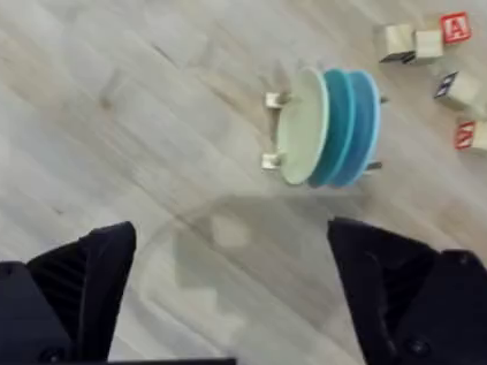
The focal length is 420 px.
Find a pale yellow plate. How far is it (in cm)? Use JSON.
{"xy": [305, 113], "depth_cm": 40.6}
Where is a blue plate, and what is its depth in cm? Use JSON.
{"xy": [335, 76], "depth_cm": 39.3}
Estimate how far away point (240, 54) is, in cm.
47.5
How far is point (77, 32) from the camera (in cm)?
46.2
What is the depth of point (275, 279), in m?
0.485
